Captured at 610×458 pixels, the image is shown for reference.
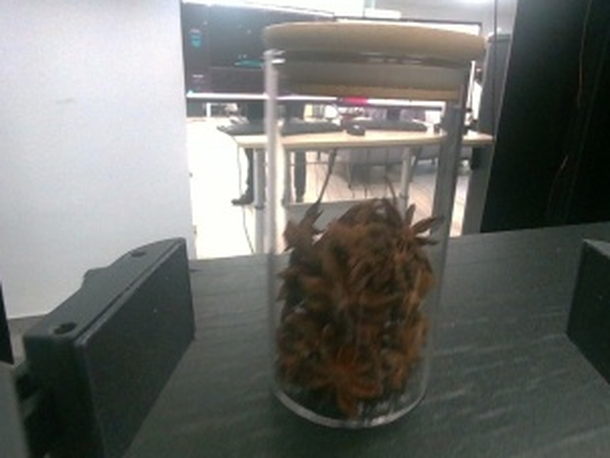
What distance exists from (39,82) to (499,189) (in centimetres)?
161.0

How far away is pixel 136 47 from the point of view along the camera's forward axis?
1728mm

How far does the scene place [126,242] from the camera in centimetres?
188.2

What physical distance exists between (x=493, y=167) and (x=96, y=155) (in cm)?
144.3

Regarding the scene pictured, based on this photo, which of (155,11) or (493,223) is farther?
(155,11)

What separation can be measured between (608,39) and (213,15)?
147.8 centimetres

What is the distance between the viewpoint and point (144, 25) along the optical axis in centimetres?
172.5

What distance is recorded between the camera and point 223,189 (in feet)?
10.838

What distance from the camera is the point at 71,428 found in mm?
67

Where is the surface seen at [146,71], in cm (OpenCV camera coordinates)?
(-60.8, -61.0, 176.4)

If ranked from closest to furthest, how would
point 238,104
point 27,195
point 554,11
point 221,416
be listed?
1. point 221,416
2. point 554,11
3. point 27,195
4. point 238,104

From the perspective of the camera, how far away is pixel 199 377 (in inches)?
8.01

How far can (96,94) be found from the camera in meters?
1.704

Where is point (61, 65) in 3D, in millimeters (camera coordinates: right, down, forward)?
(-858, -580, 1637)

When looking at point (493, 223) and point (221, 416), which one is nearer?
point (221, 416)

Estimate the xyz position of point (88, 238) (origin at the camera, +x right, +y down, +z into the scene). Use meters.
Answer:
(-0.853, 0.036, 1.817)

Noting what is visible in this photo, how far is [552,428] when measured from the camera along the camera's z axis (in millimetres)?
167

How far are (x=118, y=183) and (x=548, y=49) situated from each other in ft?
5.174

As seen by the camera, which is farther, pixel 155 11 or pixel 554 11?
pixel 155 11

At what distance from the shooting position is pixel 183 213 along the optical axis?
1.952 meters

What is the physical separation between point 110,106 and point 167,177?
336mm

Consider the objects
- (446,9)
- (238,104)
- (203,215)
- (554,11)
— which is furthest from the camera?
(203,215)

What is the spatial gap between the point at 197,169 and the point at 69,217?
178.9cm
